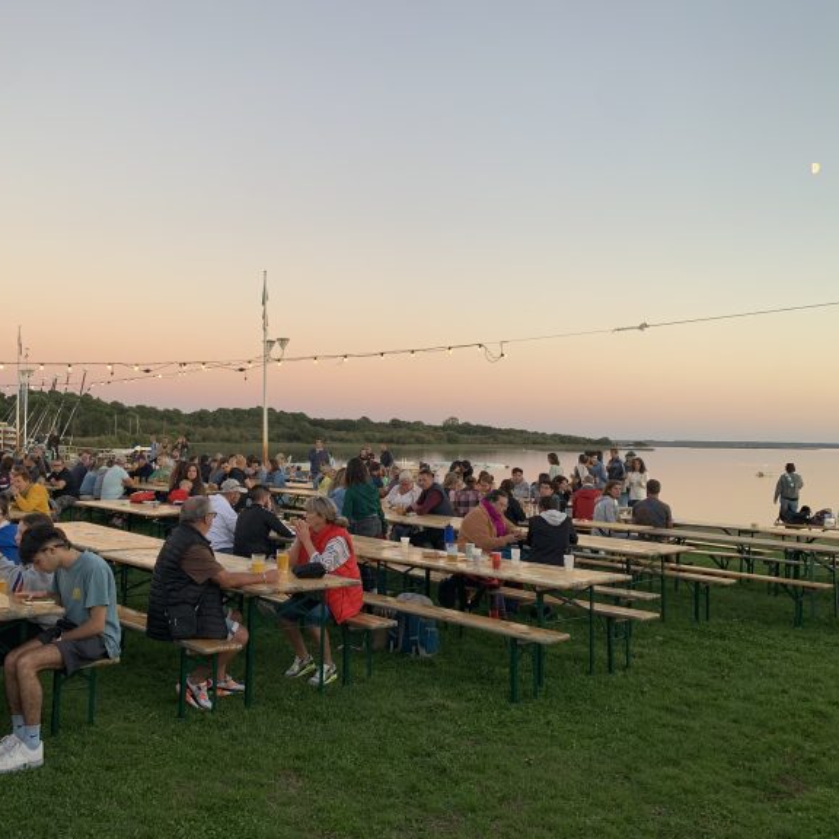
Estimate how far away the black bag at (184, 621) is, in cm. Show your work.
Edges: (182, 603), (182, 640)
Real size ≈ 20.8 cm
Size in the image = 640 - 603 = 37 px
Focal length ≈ 820 px
Distance from the camera = focal length * real size / size in the image = 820 * 20.8 / 37 = 461.0 cm
